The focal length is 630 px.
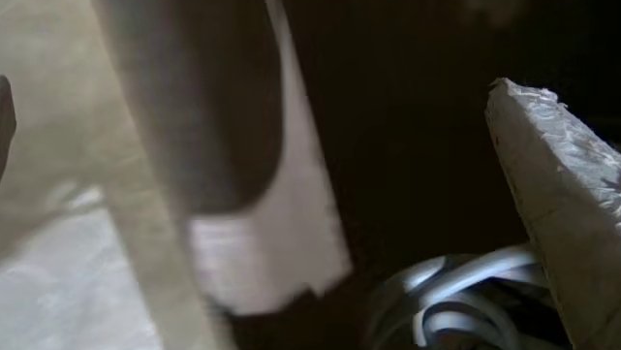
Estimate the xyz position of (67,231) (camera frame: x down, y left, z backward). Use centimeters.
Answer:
(5.0, 21.1, -51.4)

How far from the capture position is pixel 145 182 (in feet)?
1.739

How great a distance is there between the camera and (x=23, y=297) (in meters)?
0.515

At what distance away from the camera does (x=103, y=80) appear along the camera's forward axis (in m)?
0.490

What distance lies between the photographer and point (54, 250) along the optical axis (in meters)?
0.514

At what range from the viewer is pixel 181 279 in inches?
22.52

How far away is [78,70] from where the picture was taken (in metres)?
0.480

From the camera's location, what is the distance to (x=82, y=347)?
0.549 m

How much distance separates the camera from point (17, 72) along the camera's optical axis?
1.513 feet

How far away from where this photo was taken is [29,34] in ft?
1.499
